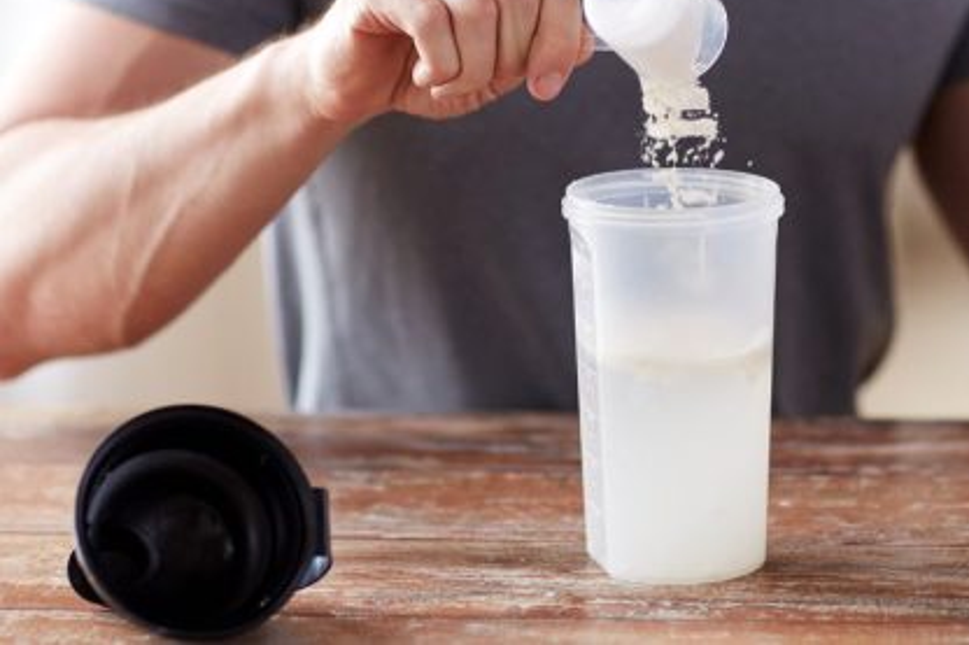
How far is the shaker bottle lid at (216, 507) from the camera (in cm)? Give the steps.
Endpoints: (73, 522), (330, 522)
Physical size ≈ 10.6 cm
Size in the image = 330 - 73 = 257 px
Focal length ≈ 3570 px
Depth = focal length * physical size / size in the image = 3570 * 10.6 / 257 = 147.2 cm
